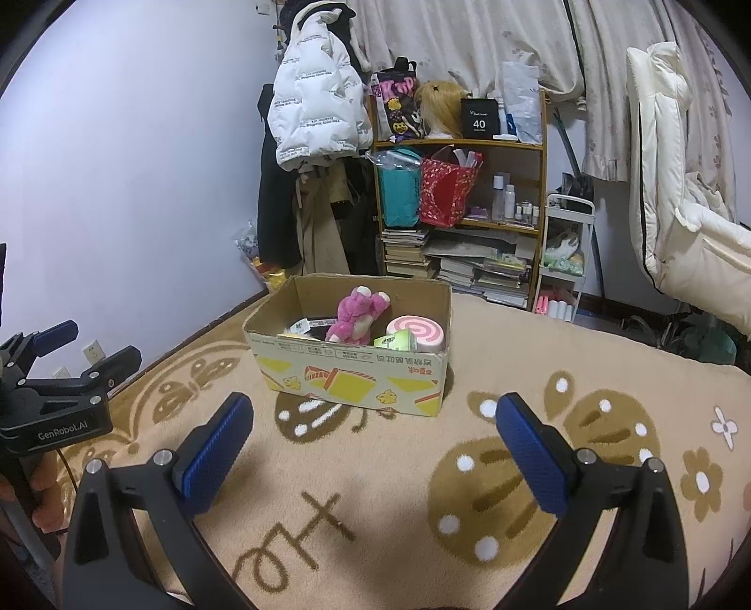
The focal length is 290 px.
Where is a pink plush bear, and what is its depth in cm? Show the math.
Position in the image: (359, 315)
Endpoints: (337, 309), (372, 324)
Apparent span = sqrt((372 - 337)^2 + (324 - 309)^2) = 38 px
Physical span: about 5.3 cm
Depth = focal length * physical span / apparent span = 290 * 5.3 / 38 = 40.4 cm
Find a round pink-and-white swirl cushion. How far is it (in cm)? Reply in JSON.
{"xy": [420, 331], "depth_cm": 38.6}
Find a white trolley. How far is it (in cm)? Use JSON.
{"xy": [563, 254], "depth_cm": 91.5}
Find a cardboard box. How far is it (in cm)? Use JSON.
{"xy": [348, 376], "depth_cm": 32.4}
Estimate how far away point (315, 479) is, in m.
0.28
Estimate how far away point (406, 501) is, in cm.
24.5
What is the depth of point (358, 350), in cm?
29.6
